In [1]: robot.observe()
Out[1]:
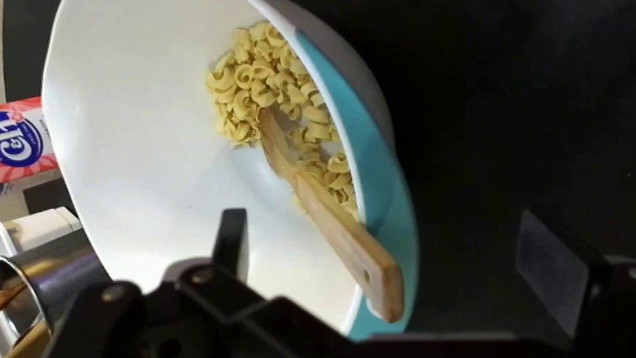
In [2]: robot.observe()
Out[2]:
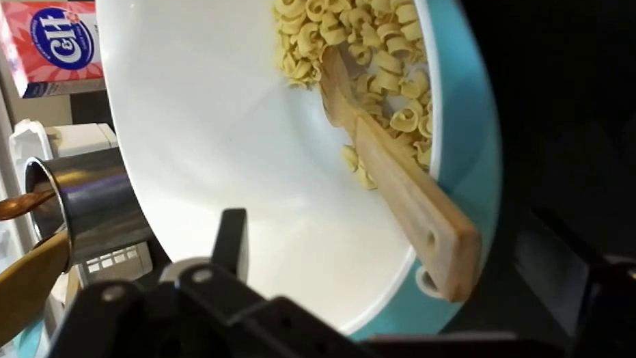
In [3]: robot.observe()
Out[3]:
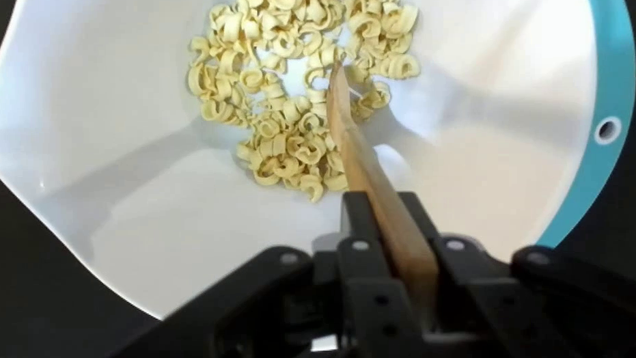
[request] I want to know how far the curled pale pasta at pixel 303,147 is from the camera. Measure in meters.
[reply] 0.39
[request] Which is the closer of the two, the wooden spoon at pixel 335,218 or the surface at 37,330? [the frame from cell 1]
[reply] wooden spoon at pixel 335,218
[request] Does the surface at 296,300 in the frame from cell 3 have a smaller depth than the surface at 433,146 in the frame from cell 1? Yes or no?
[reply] yes
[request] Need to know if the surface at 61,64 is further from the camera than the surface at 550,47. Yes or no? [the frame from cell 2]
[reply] yes
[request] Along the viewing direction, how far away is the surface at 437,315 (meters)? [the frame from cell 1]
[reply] 0.43
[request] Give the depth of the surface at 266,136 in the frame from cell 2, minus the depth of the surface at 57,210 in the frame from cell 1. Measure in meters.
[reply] -0.36
